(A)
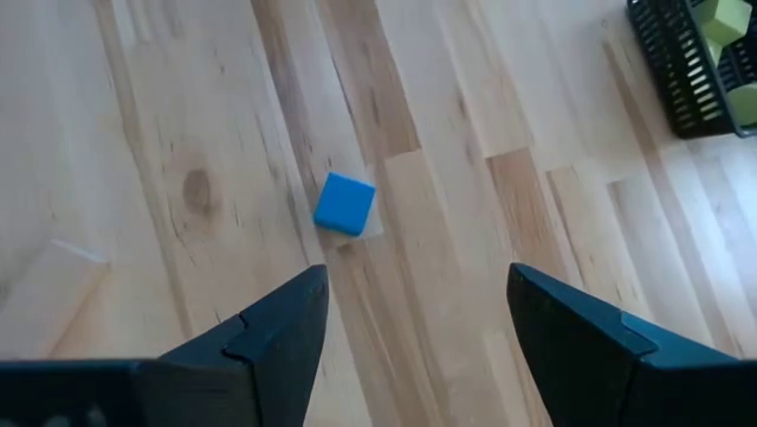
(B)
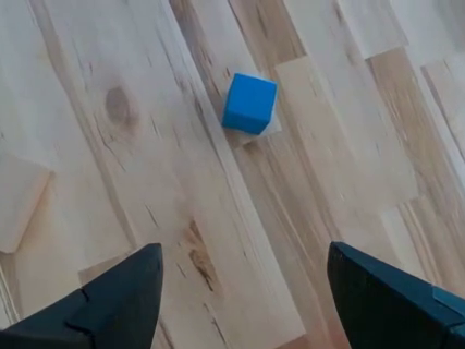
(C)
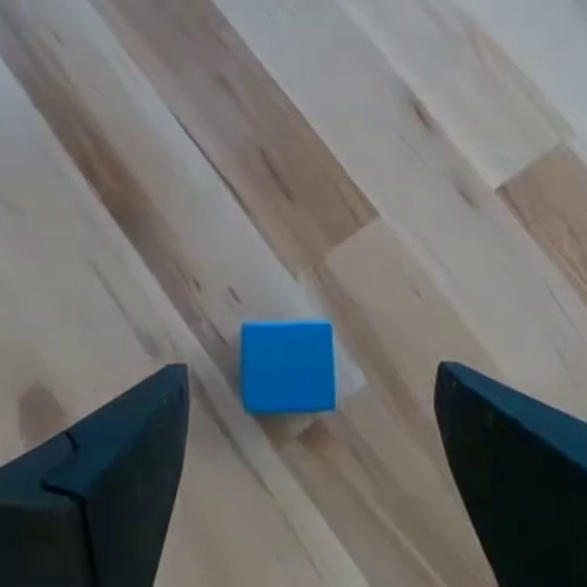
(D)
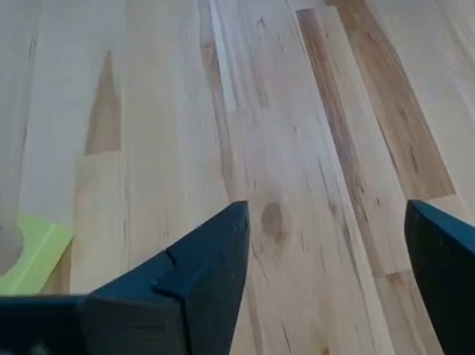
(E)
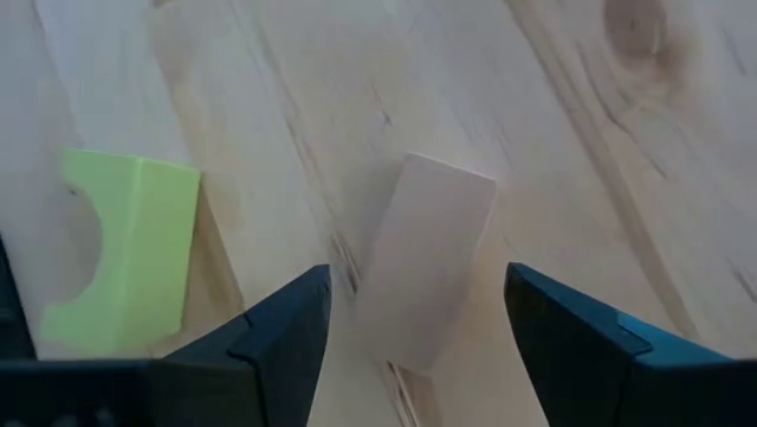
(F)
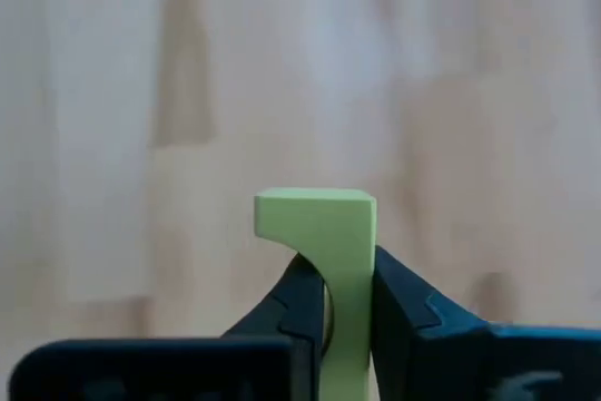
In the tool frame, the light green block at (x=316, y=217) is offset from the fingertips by 0.008 m to the left, 0.022 m up and 0.016 m back.
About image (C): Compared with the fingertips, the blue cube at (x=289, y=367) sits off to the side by 0.004 m to the left.
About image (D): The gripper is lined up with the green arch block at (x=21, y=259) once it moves 0.199 m to the left and 0.106 m down.
